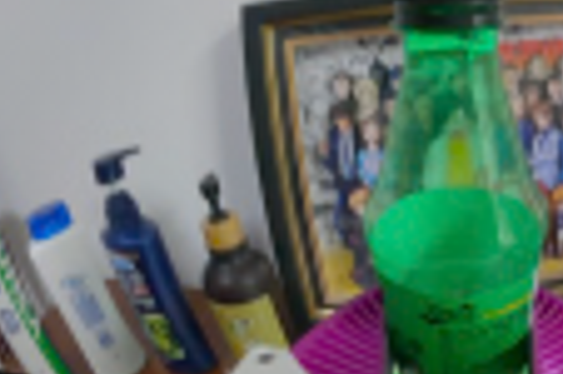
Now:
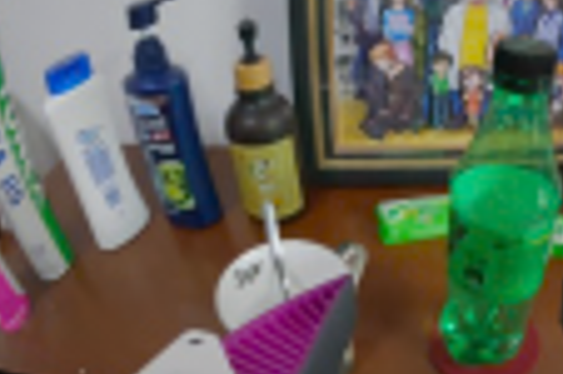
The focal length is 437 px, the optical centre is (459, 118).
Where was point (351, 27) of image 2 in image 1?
[327, 172]
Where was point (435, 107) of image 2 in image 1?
hidden
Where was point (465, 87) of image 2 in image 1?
hidden
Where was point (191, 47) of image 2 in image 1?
[174, 193]
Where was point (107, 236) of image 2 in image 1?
out of view
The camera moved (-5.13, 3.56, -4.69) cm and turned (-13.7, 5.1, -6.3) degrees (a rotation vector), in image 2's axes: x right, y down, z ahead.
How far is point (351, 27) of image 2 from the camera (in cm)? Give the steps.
In image 1: (327, 172)
Lens distortion: small
Without the rotation = (327, 172) rotated by (13.7, -5.1, 6.3) degrees = (283, 50)
Shift in x = 283 - 351 = -68 px
Pixels from centre = 283 - 459 = -176 px
Depth = (focal length * move right - pixels from centre * move ahead) / shift = (437 * (-5.13) - (-176) * (-4.69)) / (-68) = (-2241.81 - 825.44) / (-68) = -3067.25 / (-68) = 45.1 cm
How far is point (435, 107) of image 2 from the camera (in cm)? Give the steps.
In image 1: hidden, so can't triangulate
Depth by eye: about 48.6 cm
